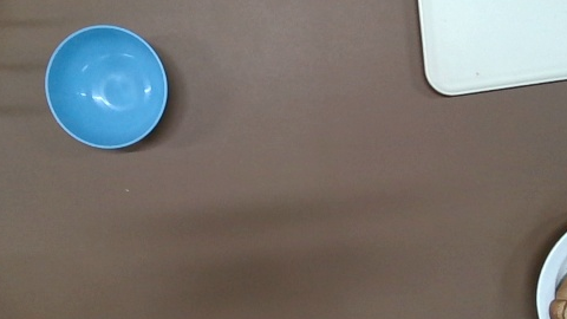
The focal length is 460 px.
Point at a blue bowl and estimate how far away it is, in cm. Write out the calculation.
Location: (104, 75)
Edges: (106, 25), (106, 148)
Span in pixels = 148 - 25 = 123 px
Actual span ~ 13.9 cm
Distance from the camera = focal length * actual span / span in pixels = 460 * 13.9 / 123 = 52.0 cm
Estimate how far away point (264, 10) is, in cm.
54.9
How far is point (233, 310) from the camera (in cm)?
59.1
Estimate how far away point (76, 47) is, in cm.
51.9
